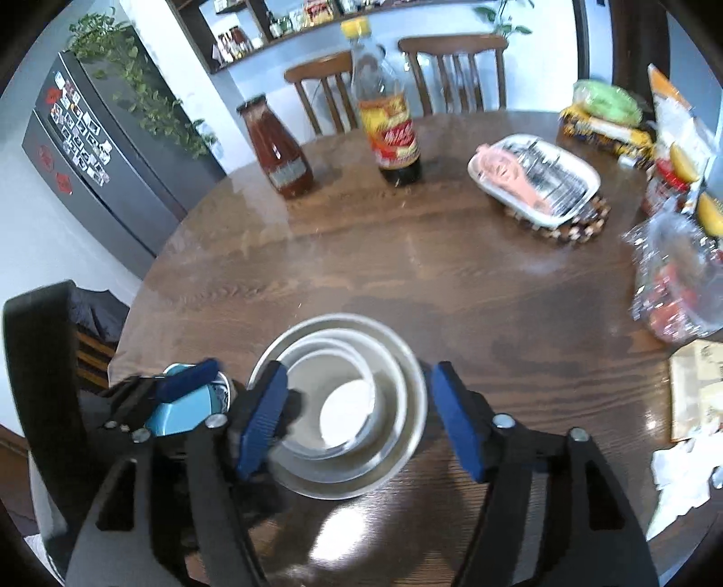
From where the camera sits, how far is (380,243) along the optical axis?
1.066 feet

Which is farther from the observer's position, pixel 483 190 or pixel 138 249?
pixel 138 249

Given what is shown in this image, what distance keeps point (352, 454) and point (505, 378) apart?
0.139 metres

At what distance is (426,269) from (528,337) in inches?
4.96

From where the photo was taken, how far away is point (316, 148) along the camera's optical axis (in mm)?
524

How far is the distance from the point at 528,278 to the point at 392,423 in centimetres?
19.6

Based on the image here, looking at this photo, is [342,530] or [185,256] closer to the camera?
[342,530]

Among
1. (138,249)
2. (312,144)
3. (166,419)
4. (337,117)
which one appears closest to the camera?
(166,419)

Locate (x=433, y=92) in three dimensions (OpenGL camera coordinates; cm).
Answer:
(29.9, 85.7, -91.7)

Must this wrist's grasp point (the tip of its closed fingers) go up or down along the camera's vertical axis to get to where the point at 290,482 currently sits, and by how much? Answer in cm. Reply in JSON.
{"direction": "down", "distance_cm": 9.2}

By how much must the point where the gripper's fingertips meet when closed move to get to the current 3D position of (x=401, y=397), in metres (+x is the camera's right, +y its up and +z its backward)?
(0.024, -0.030, -0.040)

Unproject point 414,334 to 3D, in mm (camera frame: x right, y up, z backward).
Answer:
(47, -36, -253)

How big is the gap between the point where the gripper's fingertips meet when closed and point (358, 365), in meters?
0.049

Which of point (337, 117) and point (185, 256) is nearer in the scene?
point (185, 256)

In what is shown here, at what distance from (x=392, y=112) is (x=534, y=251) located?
227 mm

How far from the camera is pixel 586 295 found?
214mm

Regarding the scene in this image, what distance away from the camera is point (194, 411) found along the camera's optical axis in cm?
25.3

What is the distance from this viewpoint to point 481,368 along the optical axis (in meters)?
0.217

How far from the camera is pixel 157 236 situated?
3.747 feet

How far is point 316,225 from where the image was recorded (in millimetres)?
377

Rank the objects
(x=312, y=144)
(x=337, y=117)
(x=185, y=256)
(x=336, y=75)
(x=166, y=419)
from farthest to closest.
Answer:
(x=337, y=117)
(x=336, y=75)
(x=312, y=144)
(x=185, y=256)
(x=166, y=419)

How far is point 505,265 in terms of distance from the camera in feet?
0.855

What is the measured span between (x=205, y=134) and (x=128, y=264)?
40.25 inches

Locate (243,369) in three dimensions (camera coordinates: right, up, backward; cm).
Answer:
(-13.5, -8.4, -28.5)

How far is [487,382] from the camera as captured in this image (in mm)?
208

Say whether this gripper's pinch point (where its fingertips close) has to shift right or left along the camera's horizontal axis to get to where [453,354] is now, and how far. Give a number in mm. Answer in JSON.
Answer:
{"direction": "right", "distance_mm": 78}

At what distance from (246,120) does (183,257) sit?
298mm
